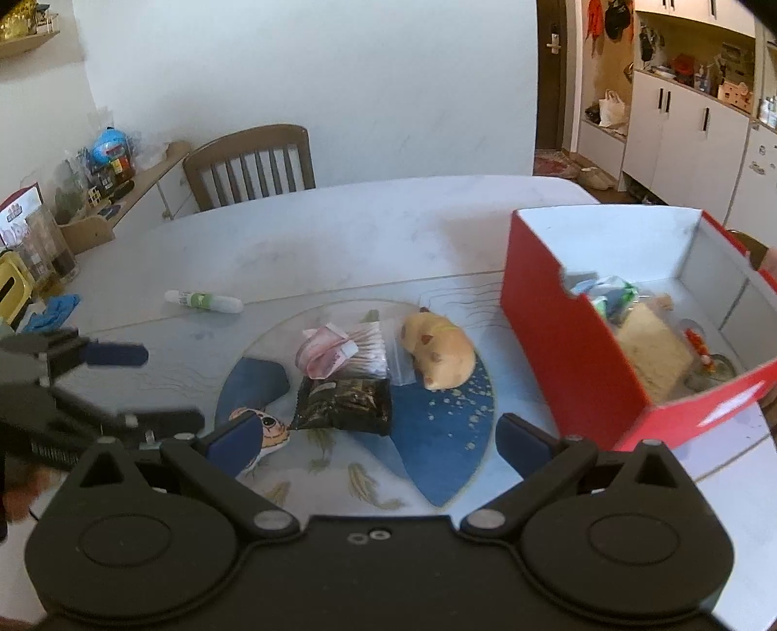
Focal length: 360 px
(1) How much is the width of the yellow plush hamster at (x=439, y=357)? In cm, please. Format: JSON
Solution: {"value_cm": 4.6}
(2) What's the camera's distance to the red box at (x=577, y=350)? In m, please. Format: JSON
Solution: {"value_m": 0.205}
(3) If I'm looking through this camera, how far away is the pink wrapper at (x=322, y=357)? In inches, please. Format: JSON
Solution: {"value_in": 10.5}
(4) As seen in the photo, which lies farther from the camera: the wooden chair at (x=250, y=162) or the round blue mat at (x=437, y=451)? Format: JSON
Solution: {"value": "wooden chair"}
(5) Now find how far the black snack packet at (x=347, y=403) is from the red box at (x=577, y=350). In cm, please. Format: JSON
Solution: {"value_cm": 15.8}
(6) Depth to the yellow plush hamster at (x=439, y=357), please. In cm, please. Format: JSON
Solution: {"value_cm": 24.9}
